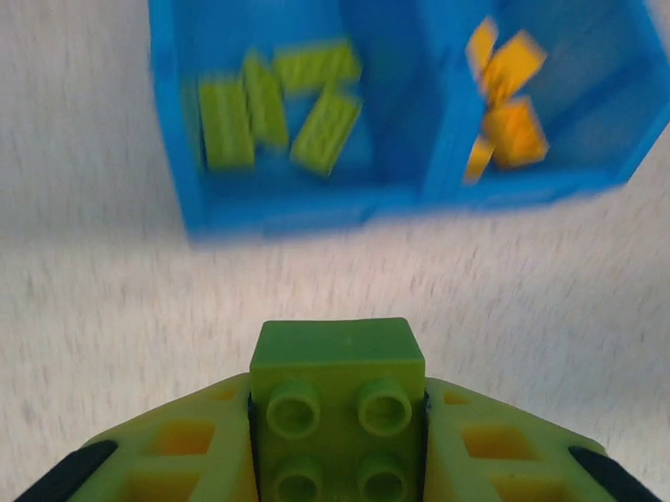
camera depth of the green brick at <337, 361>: 7 cm
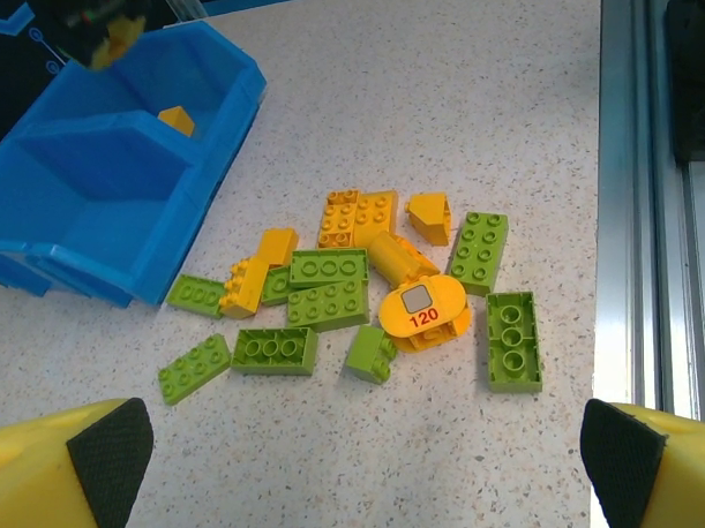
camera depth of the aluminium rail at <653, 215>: 33 cm
